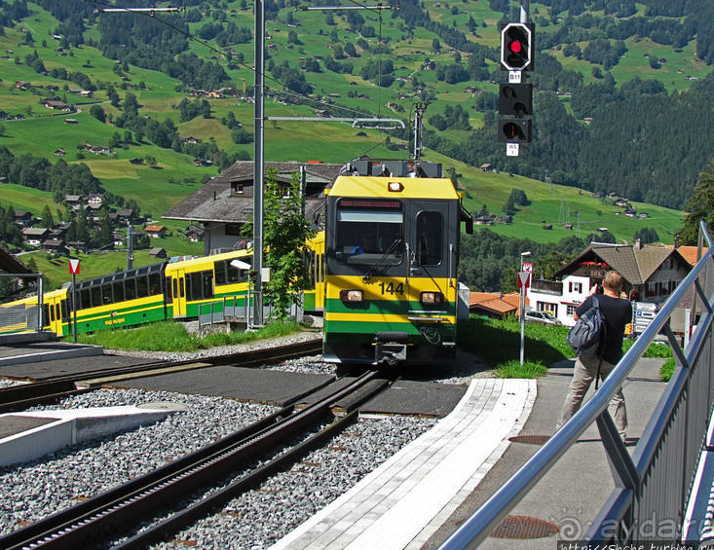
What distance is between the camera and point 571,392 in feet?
28.5

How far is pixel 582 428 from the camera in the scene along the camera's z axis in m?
2.56

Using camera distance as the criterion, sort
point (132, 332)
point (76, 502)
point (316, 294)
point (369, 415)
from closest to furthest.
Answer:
1. point (76, 502)
2. point (369, 415)
3. point (132, 332)
4. point (316, 294)

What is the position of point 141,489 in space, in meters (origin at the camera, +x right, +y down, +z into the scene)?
(-1.64, 1.64, 7.04)

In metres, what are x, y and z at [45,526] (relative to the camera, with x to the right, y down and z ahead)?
(-2.02, 1.62, 5.95)

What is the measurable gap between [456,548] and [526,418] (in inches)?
346

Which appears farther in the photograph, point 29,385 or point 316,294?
point 316,294

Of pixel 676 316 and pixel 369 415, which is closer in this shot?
pixel 676 316

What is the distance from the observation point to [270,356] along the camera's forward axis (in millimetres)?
17156

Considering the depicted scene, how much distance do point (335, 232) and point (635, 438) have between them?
11240mm

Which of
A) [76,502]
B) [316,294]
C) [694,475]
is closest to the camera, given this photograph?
[694,475]

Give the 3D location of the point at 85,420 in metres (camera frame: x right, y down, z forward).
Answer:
(-2.62, 1.40, 8.87)

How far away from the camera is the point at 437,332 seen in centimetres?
1445

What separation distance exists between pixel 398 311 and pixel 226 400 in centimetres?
375

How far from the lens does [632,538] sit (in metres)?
2.86

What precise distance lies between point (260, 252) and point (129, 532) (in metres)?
18.0

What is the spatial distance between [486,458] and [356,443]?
5.17 ft

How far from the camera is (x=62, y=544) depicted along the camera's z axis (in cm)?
563

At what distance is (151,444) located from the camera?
8.97 m

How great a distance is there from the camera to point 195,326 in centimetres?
3238

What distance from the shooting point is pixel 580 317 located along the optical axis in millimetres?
8435

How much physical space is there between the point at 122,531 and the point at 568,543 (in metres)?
4.21
